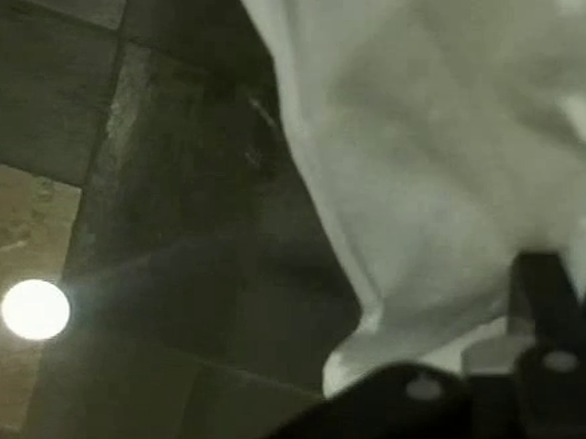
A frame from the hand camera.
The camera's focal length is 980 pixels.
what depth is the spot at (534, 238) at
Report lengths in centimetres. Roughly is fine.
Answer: It's roughly 16 cm from the lens.
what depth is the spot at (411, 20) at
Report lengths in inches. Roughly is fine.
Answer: It's 6 in away.
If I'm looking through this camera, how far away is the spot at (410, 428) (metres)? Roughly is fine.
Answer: Roughly 0.11 m from the viewpoint.
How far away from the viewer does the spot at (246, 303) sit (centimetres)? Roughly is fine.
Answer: 103 cm or so.
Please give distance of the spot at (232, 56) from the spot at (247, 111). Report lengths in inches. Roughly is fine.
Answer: About 2 in.
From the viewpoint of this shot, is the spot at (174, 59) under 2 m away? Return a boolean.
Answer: true
